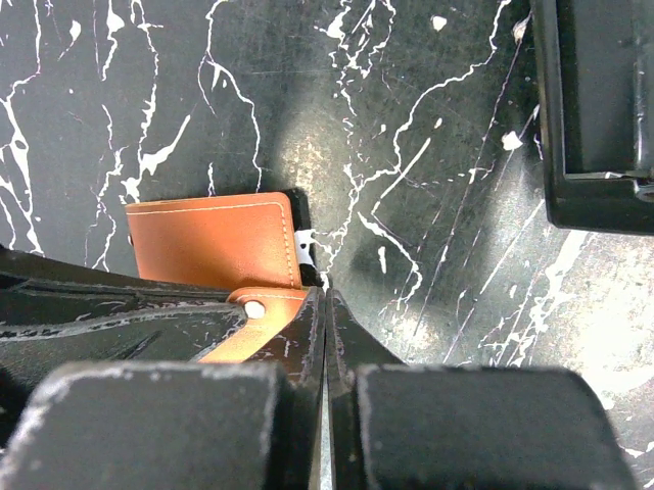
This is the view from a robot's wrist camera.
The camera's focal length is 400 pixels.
### Quick one: depth of the spot at pixel column 227, row 142? Answer in a sentence.
From the viewpoint of this photo, the spot at pixel column 227, row 142 is 17.0 centimeters away.

### Does the spot at pixel column 430, row 208 sit beyond the 6 centimeters mark from the camera?
Yes

### Find the distance between the spot at pixel column 108, row 197 and the camera. Answer in a sentence.
The picture puts the spot at pixel column 108, row 197 at a depth of 19.2 centimeters.

